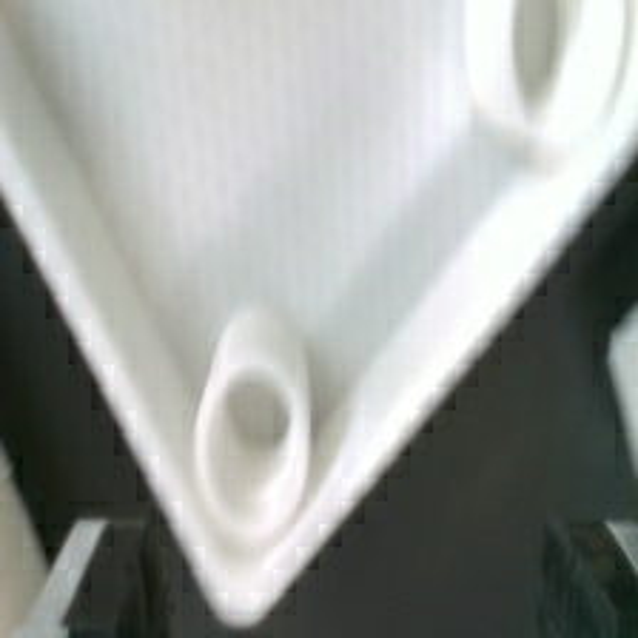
Depth of the spot at pixel (294, 331) from the viewer (m)? about 0.153 m
Measure how far the spot at pixel (351, 374) and the spot at pixel (291, 479) are from each other. Give it in m. about 0.029 m
Checking: how far is the spot at pixel (291, 479) from my camera right now (m)? about 0.146 m
